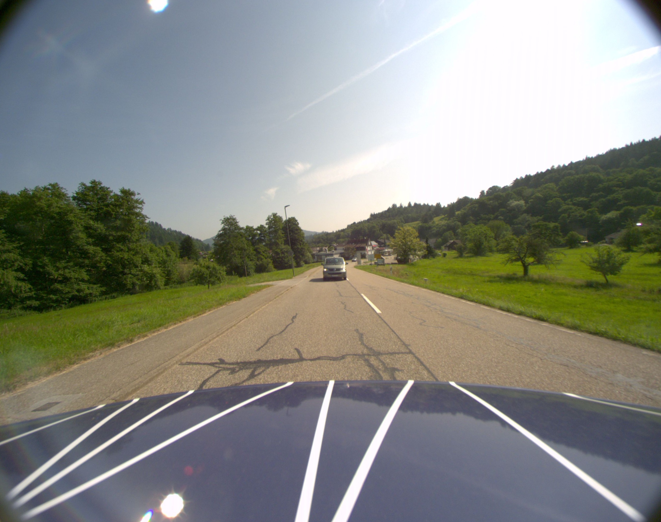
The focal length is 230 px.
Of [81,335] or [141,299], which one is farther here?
[141,299]

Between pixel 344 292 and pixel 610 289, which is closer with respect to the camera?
pixel 344 292

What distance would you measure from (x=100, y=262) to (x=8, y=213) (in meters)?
12.6

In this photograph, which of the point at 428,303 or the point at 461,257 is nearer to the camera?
the point at 428,303

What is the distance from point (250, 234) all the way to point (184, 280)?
104 feet

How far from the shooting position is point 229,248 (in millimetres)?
63811

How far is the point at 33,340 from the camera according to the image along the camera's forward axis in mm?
5655

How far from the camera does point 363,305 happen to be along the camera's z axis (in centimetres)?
884

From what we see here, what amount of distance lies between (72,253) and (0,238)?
939 cm

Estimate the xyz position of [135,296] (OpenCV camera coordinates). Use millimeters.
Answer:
(-32033, 5833, 38646)

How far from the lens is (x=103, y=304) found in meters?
34.0

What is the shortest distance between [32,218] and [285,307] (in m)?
46.4

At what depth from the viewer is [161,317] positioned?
23.6 feet

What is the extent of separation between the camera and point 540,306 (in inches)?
784

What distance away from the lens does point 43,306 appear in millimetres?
33559

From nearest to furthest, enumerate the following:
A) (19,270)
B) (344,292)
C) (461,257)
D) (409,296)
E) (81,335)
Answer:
1. (81,335)
2. (409,296)
3. (344,292)
4. (19,270)
5. (461,257)

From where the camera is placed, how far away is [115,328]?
610 cm

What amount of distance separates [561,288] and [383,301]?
29.4m

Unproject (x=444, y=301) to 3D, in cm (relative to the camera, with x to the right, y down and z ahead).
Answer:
(484, 172, 980)

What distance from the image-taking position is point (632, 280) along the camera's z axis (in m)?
28.4

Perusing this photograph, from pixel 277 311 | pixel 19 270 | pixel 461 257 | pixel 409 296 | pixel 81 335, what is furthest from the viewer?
pixel 461 257

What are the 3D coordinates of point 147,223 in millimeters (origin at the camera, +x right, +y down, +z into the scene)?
(-35965, -7452, 46605)

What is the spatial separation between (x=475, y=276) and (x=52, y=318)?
187 ft
